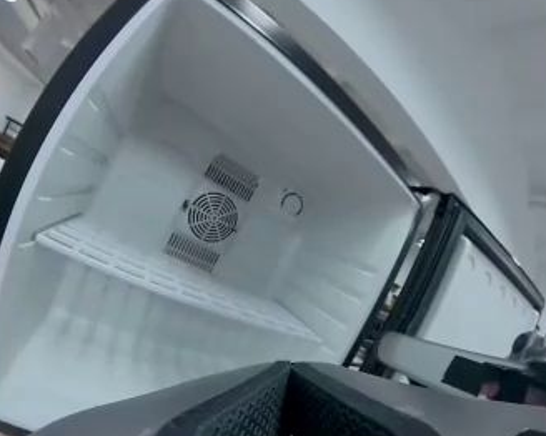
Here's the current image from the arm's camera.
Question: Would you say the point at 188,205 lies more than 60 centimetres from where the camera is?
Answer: No.

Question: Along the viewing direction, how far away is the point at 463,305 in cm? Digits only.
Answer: 29.2

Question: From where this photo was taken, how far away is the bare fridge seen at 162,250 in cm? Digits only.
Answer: 37.5

